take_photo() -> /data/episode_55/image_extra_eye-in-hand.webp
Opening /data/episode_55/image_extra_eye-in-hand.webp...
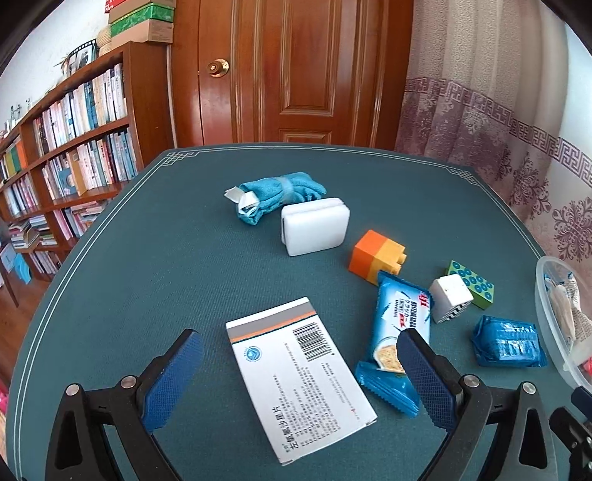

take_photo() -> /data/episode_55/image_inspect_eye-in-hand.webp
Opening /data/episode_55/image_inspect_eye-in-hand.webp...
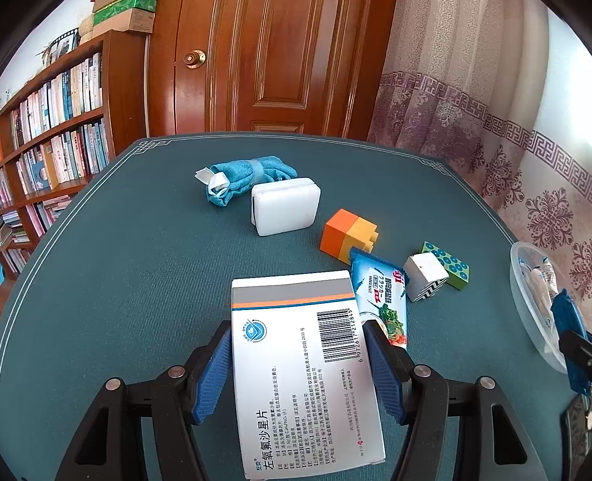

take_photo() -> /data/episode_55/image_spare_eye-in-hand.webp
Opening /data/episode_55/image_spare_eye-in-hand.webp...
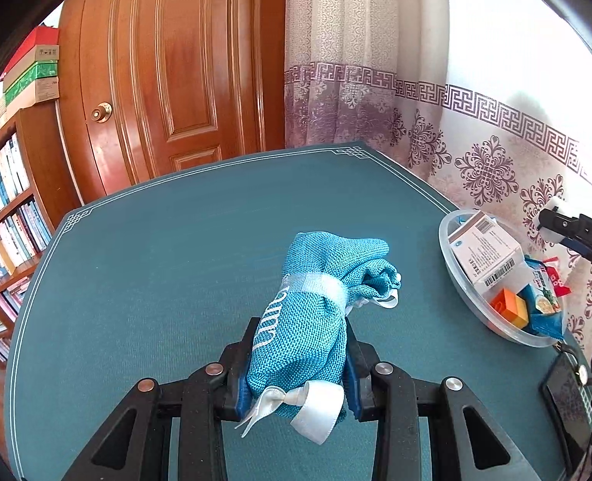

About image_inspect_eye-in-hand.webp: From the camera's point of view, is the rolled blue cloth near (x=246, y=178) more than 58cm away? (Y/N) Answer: N
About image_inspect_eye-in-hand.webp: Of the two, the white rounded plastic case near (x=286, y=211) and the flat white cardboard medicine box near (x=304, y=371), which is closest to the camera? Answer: the flat white cardboard medicine box
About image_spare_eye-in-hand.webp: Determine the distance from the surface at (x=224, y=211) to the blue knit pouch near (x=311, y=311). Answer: 27.0cm
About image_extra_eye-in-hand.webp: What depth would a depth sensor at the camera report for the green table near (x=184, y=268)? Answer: 21.6cm
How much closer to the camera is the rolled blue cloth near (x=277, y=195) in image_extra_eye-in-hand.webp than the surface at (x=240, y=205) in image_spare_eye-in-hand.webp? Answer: 8.2cm
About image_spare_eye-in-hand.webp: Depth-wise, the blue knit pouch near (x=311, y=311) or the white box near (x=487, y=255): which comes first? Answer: the blue knit pouch
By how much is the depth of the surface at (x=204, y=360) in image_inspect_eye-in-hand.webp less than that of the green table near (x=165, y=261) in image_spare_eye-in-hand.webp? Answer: 17.4cm
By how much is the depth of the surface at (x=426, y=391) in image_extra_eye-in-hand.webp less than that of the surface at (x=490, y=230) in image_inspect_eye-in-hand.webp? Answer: 23.6cm
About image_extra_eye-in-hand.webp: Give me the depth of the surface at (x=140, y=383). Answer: 6.0cm
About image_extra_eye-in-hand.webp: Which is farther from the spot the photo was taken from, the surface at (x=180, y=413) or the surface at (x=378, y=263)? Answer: the surface at (x=378, y=263)
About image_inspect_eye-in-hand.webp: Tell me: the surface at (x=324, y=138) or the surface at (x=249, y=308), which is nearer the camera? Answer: the surface at (x=249, y=308)
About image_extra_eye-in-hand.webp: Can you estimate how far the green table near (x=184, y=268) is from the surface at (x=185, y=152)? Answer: 35.9cm
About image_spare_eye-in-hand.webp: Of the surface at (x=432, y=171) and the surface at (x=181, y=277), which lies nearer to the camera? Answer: the surface at (x=181, y=277)
